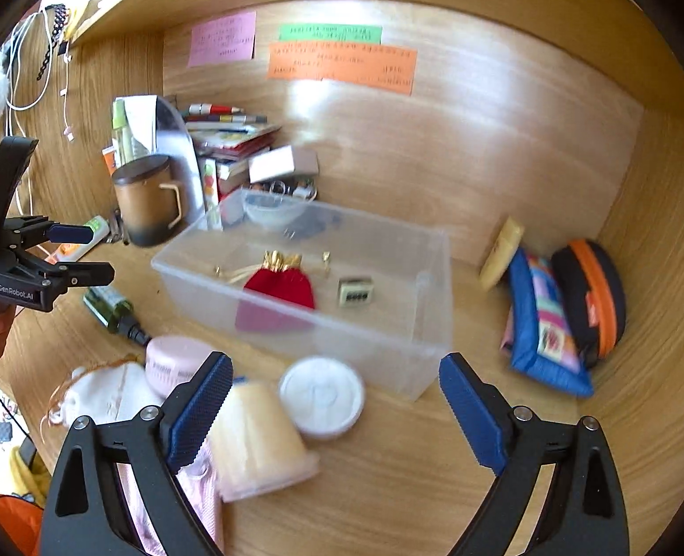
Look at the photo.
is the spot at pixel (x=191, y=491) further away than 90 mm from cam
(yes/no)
Yes.
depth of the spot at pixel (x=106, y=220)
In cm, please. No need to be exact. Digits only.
35
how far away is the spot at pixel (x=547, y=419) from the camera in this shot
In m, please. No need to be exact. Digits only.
0.20
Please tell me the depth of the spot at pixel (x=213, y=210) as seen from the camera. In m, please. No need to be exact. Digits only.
0.28
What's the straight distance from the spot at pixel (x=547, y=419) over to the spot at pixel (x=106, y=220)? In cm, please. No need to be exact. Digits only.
71
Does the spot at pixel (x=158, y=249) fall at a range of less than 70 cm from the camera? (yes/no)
Yes.
